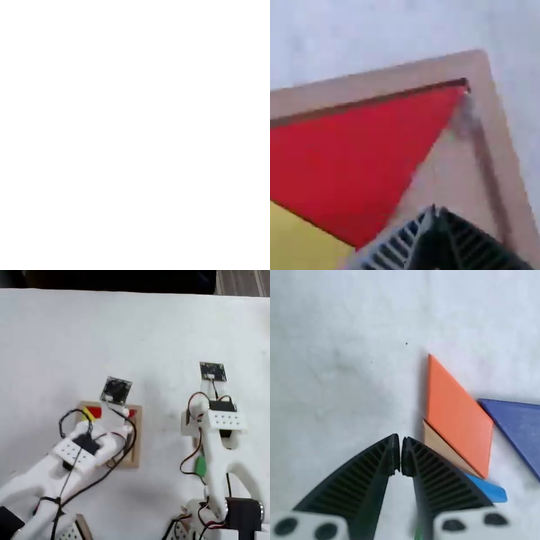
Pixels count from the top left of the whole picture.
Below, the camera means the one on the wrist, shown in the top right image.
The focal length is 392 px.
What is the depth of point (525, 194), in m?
0.146
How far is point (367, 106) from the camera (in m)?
0.142
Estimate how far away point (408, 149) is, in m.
0.142
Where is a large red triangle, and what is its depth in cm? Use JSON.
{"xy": [339, 159], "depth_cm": 13.8}
